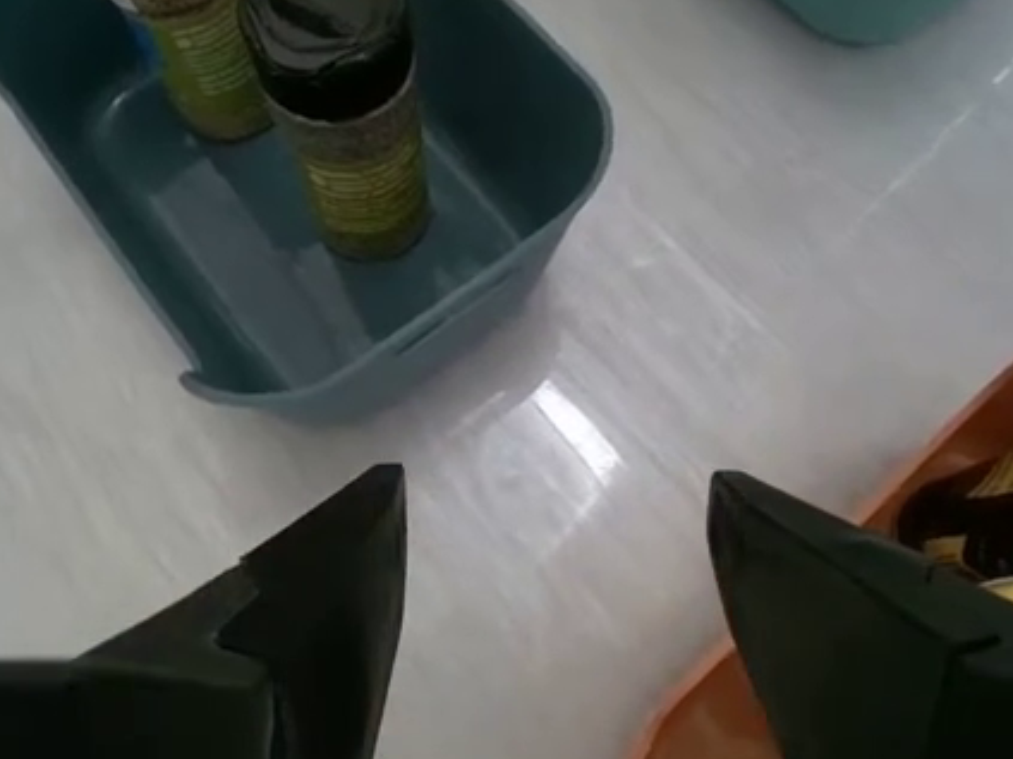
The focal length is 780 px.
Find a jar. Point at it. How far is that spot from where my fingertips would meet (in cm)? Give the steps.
Where the fingertips would meet: pixel (563, 497), depth ≈ 10.9 cm
Jar: pixel (322, 13), depth ≈ 20.5 cm
Forward = object depth - fingertip depth = 20.5 - 10.9 = 9.6 cm
Right of the fingertips ≈ -5.5 cm
Down from the fingertips ≈ -11.2 cm
Total distance = √(forward² + right² + down²) = √(9.6² + (-5.5)² + (-11.2)²) = 15.7 cm
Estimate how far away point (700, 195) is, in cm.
31.3
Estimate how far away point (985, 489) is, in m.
0.229
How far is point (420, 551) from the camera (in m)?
0.266
